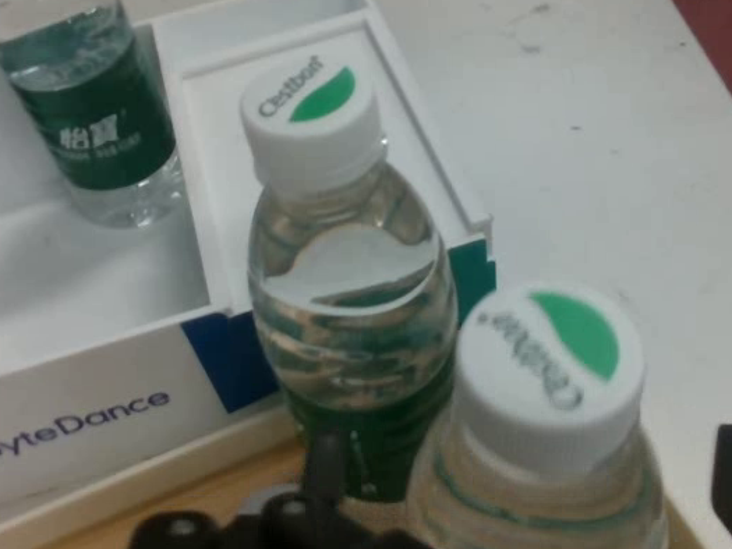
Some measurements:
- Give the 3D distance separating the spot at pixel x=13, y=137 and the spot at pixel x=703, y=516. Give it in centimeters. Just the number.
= 37.9
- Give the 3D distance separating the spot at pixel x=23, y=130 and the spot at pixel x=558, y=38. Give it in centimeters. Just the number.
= 30.5
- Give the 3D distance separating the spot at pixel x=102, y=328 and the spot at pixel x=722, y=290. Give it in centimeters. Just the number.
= 28.8
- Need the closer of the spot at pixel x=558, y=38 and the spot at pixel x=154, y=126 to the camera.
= spot at pixel x=154, y=126
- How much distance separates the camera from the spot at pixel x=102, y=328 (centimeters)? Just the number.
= 40.9
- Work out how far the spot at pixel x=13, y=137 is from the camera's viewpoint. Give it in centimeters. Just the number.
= 45.4
